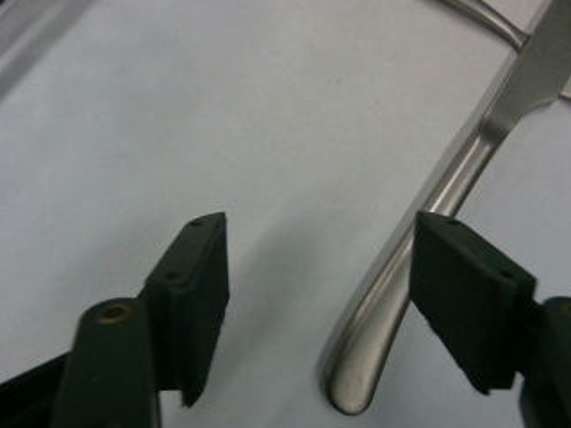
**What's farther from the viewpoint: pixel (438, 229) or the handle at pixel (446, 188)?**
handle at pixel (446, 188)

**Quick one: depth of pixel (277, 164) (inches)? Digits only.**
5.5

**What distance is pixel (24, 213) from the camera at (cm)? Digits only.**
13.4

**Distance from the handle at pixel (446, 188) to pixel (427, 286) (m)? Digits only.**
0.062

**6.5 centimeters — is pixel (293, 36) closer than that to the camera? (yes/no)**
No

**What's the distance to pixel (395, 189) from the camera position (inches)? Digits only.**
5.6

